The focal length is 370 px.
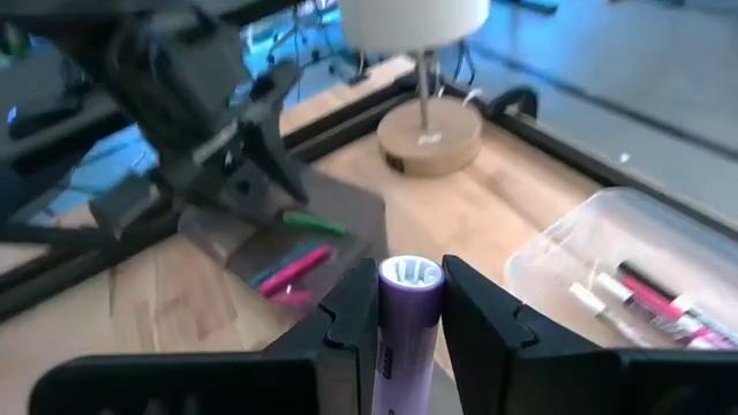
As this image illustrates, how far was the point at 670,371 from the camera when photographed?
35 millimetres

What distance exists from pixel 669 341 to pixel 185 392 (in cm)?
36.7

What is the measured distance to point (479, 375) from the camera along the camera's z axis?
72 mm

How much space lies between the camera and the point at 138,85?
0.232 m

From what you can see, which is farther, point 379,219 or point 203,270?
point 203,270

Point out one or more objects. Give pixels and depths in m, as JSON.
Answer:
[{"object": "purple marker", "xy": [408, 302], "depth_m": 0.090}]

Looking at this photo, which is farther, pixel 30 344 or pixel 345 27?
pixel 30 344

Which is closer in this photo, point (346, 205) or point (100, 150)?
point (346, 205)

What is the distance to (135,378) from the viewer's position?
0.035 metres

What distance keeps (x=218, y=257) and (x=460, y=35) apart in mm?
370

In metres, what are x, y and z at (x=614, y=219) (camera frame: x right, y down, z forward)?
(0.246, 0.011, 0.386)

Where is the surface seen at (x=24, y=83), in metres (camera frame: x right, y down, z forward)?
(-0.720, -0.256, 0.757)

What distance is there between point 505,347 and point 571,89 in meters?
2.298

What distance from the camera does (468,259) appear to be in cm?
39.0

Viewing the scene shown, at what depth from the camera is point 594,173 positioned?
426mm

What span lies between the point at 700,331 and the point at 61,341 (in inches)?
24.40

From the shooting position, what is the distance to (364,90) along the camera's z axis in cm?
66.3

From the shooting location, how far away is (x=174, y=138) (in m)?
0.251
